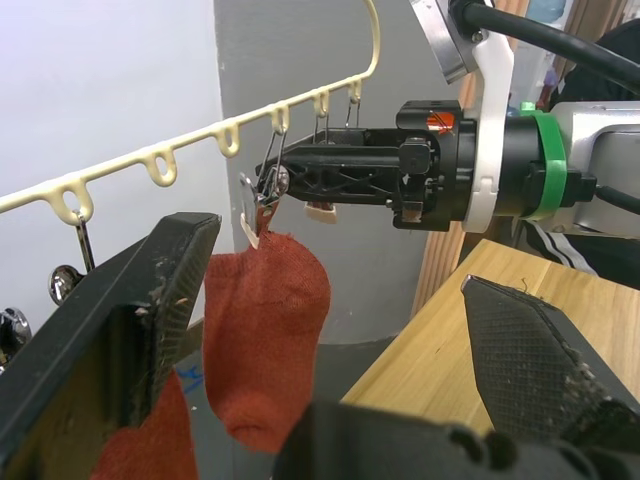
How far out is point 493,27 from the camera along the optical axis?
137 millimetres

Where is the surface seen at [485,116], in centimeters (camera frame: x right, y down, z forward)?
(6.7, -4.9, 15.8)

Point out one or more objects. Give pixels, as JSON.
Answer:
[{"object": "silver clip", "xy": [261, 201]}]

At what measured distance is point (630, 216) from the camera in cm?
16.6

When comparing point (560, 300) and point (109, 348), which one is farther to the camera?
point (560, 300)

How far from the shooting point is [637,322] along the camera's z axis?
1.464 feet

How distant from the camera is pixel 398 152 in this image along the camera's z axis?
6.37 inches

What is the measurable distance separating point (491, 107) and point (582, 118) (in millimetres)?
41

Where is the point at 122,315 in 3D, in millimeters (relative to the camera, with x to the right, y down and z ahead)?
(-32, 12, 63)

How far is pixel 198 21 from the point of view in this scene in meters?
0.863

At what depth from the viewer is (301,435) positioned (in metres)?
0.053

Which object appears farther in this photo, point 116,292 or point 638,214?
point 638,214

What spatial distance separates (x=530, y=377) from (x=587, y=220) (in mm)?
132

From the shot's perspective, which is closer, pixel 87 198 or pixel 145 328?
pixel 145 328

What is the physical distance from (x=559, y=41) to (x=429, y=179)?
0.065m

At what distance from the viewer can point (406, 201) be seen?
17.1 cm

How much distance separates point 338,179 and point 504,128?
0.239 ft

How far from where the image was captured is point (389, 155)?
0.167 meters
